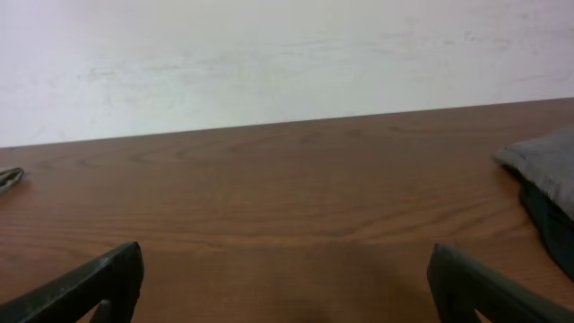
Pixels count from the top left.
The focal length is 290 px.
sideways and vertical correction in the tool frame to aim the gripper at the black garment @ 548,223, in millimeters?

right 266 mm and down 108 mm

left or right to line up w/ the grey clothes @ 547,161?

right

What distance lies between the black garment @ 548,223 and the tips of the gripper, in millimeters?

about 333 mm

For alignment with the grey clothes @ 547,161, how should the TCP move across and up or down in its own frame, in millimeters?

right 309 mm and down 72 mm

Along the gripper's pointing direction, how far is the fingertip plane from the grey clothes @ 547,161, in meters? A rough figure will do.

about 0.24 m

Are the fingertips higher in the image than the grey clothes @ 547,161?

no

